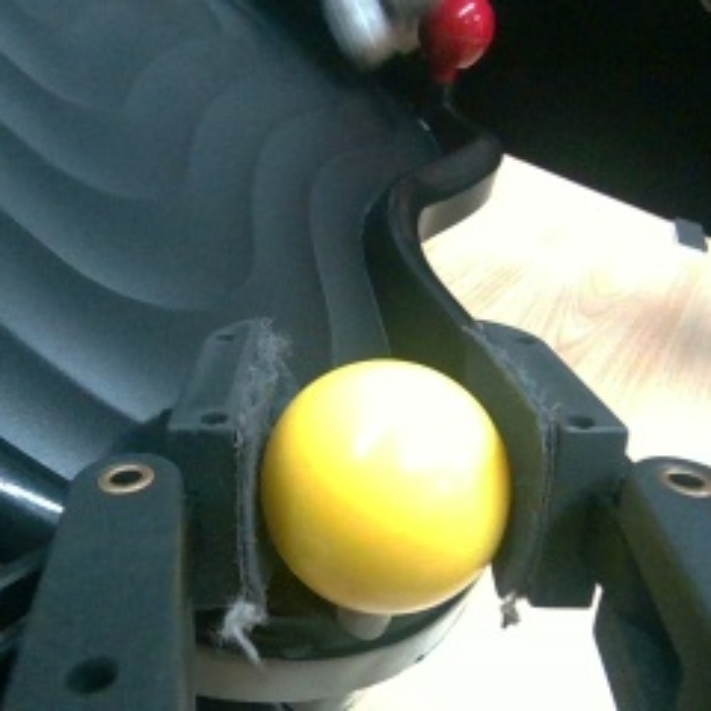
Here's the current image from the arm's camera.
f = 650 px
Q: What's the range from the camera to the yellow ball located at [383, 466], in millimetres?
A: approximately 71 millimetres
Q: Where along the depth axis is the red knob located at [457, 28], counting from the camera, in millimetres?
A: approximately 281 millimetres
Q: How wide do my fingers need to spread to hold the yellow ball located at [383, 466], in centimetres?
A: approximately 3 centimetres
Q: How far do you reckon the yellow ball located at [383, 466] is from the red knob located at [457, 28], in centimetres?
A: approximately 27 centimetres
